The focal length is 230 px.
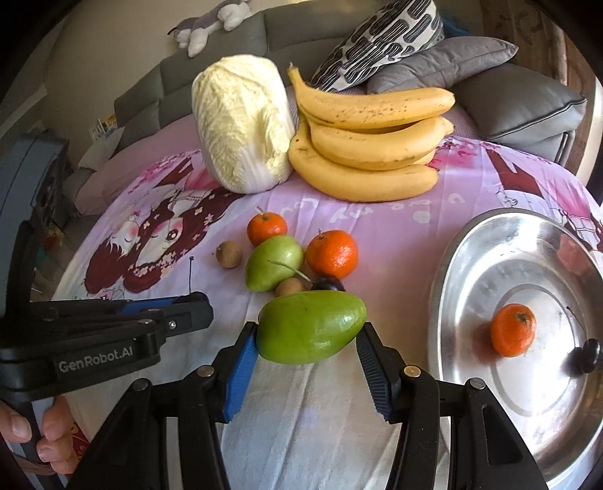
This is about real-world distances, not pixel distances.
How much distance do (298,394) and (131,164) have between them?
113.3 centimetres

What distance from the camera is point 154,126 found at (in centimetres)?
107.9

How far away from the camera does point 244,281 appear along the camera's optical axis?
20.5 centimetres

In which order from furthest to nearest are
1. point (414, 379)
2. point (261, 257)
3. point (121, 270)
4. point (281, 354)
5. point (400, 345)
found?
point (121, 270), point (261, 257), point (400, 345), point (281, 354), point (414, 379)

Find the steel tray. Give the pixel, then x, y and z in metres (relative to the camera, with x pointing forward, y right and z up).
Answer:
[467, 256], at (0.146, 0.124, 0.007)

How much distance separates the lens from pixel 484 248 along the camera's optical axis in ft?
0.495

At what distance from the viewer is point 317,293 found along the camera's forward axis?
0.118 metres

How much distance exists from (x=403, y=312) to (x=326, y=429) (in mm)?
97

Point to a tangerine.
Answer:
(512, 330)

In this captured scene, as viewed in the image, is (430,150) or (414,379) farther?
(430,150)

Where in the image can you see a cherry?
(589, 356)

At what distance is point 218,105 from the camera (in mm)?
164

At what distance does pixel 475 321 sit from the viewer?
136 mm

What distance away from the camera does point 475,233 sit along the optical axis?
0.475 feet

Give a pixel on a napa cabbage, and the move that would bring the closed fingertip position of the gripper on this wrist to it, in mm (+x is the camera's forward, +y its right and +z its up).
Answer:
(241, 120), offset (51, -62, 173)

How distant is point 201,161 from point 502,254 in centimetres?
50.5

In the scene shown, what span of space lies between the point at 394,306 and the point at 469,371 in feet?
0.252

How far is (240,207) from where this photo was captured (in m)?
0.270

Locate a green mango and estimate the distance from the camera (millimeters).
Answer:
[311,326], 106 millimeters

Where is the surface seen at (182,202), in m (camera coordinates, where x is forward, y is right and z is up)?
(0.315, -0.192, 0.099)

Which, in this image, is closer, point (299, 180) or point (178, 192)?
point (299, 180)

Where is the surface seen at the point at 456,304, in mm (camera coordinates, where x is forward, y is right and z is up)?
(140, 109, -28)
